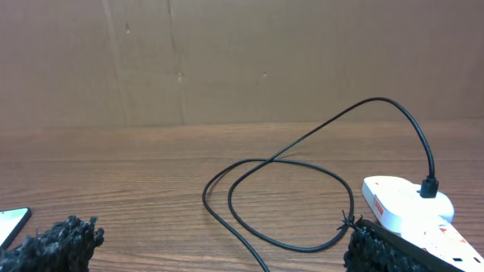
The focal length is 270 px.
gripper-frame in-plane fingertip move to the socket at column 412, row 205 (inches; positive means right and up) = (8, -5)
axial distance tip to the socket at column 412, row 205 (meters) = 0.16
